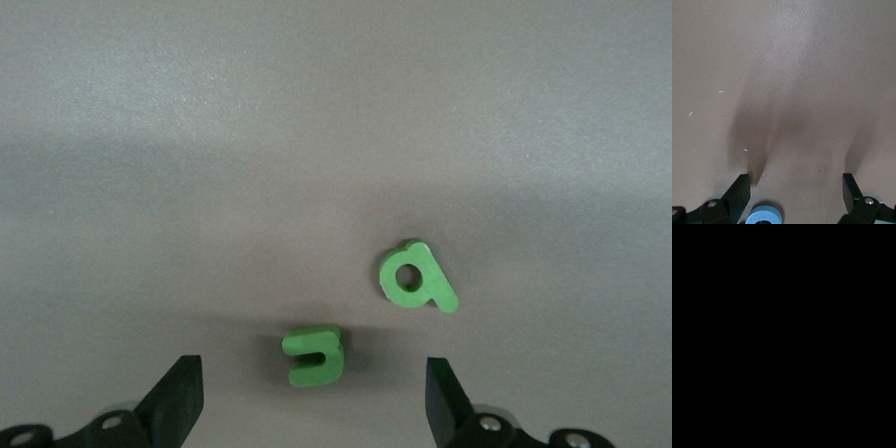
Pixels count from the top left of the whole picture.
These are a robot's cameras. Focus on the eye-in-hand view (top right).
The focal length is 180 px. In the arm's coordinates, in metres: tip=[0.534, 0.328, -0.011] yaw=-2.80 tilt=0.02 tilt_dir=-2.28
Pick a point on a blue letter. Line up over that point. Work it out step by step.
Blue letter: pixel (764, 217)
Where the gripper would land: (796, 178)
Gap right in the image: about -0.027 m
Gap up in the image: about -0.026 m
Image right, in the arm's axes = (cos(yaw), sin(yaw)) = (cos(-2.80), sin(-2.80)) = (-0.942, -0.335)
Image up, in the arm's axes = (-sin(yaw), cos(yaw)) = (0.335, -0.942)
Move = gap right * image right + gap up * image up = -0.027 * (-0.942, -0.335) + (-0.026) * (0.335, -0.942) = (0.017, 0.034) m
New position = tip + move = (0.534, 0.328) + (0.017, 0.034) = (0.551, 0.362) m
Length of the move = sqrt(0.017^2 + 0.034^2) = 0.038 m
Lined up before the move (within 0.02 m)? 0.038 >= 0.02, so no
